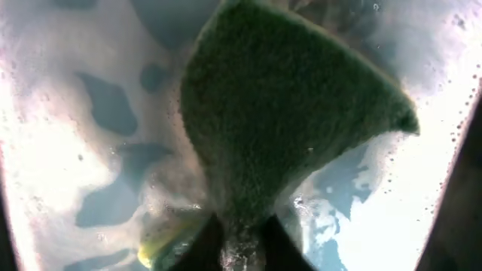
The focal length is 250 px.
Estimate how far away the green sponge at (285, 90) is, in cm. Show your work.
Actual size ≈ 5.8 cm
Edges: (195, 149), (348, 49)
Size in the image = √((348 − 195)² + (149 − 49)²) = 183 px
Distance = focal length × actual size ÷ size in the image = 250 × 5.8 ÷ 183 = 7.9 cm
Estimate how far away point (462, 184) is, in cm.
9.0
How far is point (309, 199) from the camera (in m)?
0.098
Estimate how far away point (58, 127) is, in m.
0.091
